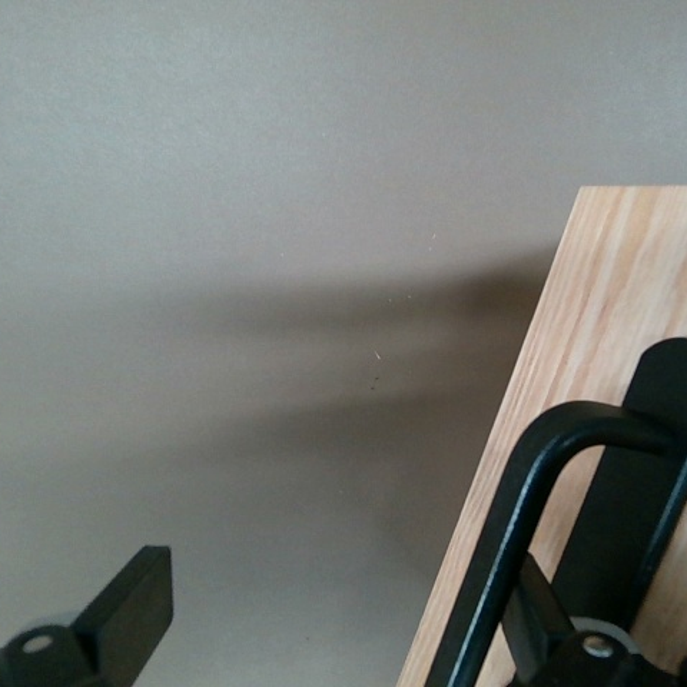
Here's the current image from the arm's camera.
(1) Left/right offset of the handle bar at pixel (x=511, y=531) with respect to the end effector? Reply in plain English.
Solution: Lining my fingers up with the handle bar at pixel (x=511, y=531) takes a sideways move of 44 millimeters to the right.
